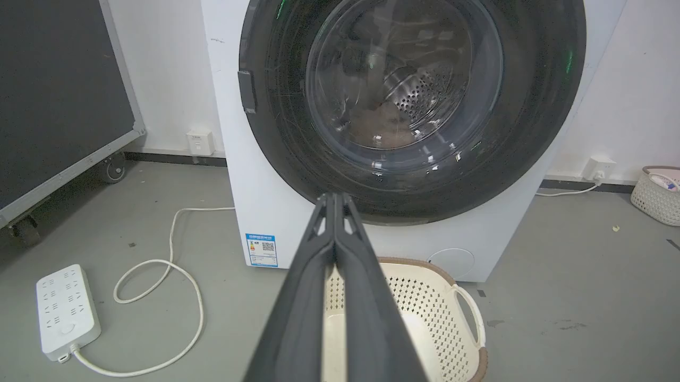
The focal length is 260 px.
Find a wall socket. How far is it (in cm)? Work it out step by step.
Location: (601, 163)
Edges: (586, 164), (610, 175)
Span in the image = sqrt((610 - 586)^2 + (175 - 164)^2) = 26 px
Physical span ≈ 10.5 cm
Distance = focal length * physical span / span in the image = 260 * 10.5 / 26 = 105.0 cm
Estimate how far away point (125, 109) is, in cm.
97.6
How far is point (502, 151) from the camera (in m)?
0.418
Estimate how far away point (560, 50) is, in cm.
33.3
